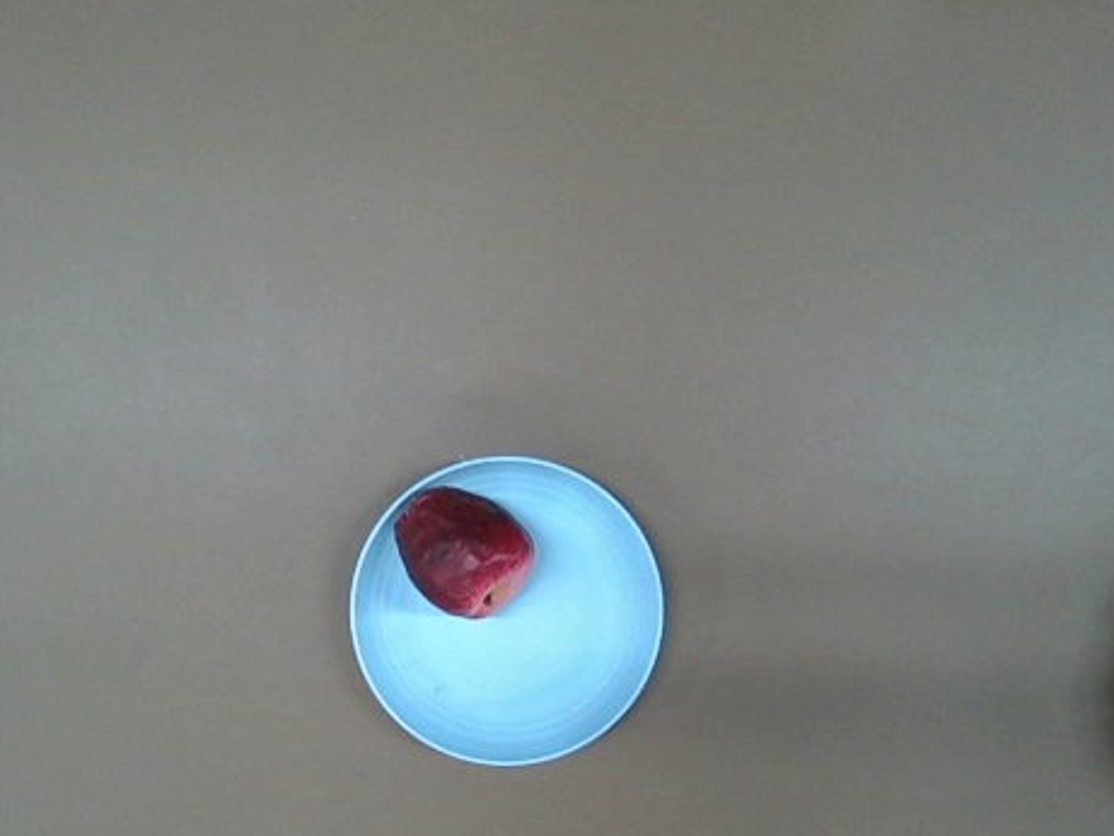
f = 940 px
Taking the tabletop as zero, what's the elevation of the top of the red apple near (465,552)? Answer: about 72 millimetres
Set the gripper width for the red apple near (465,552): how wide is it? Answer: about 83 millimetres
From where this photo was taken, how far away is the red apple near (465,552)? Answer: about 546 millimetres
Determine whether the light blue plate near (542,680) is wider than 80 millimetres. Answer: yes
